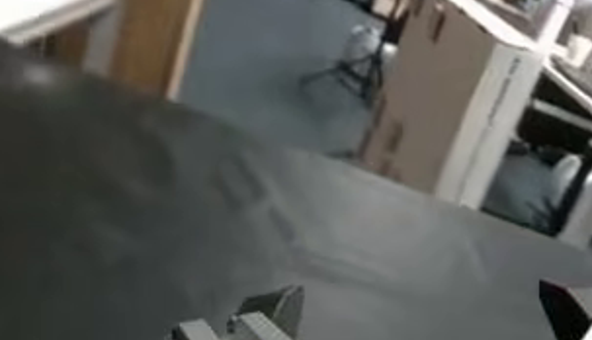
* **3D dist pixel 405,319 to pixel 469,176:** 91.1 centimeters
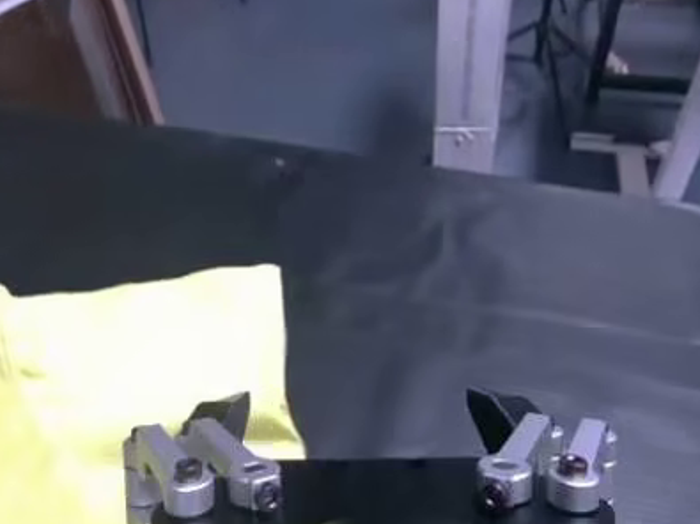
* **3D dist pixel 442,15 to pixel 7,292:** 85.4 centimeters
